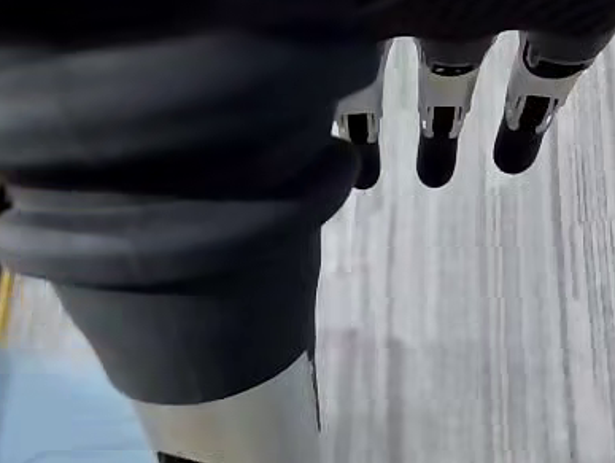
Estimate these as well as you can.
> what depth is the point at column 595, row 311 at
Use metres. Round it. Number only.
0.52
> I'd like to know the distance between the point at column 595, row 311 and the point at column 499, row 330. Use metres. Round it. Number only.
0.12
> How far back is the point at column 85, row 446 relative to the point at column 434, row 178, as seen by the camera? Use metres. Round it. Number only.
0.42
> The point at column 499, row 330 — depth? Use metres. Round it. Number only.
0.59
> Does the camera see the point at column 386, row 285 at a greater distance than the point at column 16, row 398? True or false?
true
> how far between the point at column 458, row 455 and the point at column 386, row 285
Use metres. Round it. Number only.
0.28
